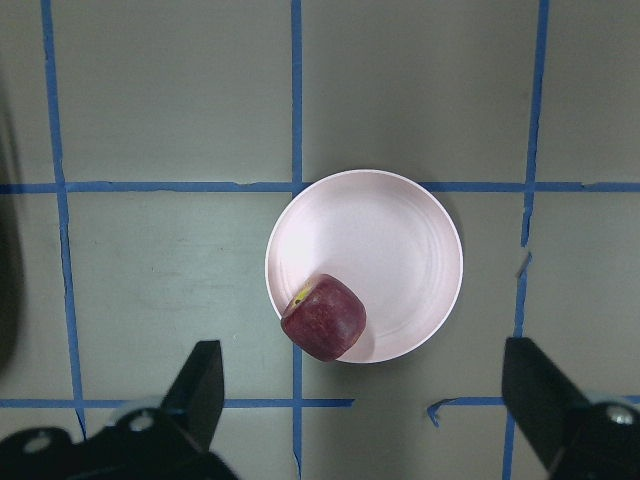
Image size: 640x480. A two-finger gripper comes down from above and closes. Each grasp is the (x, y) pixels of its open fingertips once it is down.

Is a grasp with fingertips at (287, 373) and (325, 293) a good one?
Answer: No

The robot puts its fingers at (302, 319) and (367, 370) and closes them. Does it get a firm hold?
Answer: No

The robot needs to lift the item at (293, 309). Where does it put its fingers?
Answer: [[293, 287], [356, 347]]

